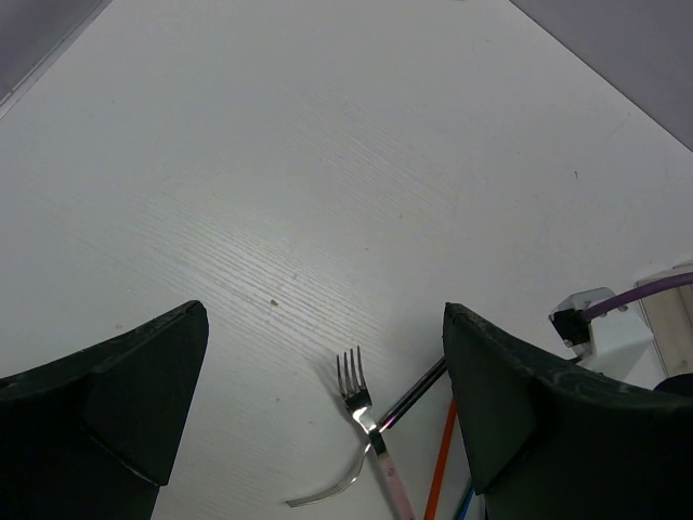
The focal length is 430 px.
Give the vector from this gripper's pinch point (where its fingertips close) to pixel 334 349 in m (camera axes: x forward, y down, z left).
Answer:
(0.220, 0.057, -0.002)

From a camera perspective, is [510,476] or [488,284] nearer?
[510,476]

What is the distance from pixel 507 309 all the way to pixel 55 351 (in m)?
0.403

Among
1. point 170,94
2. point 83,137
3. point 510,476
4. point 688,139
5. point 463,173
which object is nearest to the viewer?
point 510,476

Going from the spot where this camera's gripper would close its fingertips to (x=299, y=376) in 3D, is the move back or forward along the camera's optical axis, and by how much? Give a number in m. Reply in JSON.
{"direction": "forward", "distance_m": 0.206}

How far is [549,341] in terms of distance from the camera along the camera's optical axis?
45.2 cm

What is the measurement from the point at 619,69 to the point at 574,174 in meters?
0.178

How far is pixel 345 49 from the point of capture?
1.436ft

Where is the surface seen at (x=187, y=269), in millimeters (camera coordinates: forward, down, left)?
(342, 4, 121)

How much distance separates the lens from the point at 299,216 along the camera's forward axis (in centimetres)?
38.4

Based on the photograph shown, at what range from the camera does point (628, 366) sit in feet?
0.903

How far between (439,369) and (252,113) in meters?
0.294

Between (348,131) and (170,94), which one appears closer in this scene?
(170,94)

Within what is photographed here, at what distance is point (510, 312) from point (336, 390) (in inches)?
8.12

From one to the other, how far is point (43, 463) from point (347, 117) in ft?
1.308

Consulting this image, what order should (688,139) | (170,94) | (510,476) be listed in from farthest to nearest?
1. (688,139)
2. (170,94)
3. (510,476)

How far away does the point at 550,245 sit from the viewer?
480 millimetres

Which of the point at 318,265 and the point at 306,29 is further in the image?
the point at 306,29

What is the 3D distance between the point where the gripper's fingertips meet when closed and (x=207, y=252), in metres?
0.226

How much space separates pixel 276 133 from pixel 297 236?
99mm

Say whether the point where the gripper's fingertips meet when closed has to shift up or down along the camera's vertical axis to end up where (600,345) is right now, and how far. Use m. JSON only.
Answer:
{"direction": "down", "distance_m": 0.033}

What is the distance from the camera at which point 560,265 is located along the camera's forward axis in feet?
1.571

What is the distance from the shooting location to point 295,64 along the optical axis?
16.28 inches

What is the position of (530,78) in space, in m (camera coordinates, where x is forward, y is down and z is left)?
(0.525, -0.231, -0.239)

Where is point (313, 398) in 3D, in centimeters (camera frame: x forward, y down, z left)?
(35.5, 11.2, 2.1)

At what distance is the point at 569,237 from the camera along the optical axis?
1.615 feet

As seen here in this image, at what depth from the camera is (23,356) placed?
0.293 m
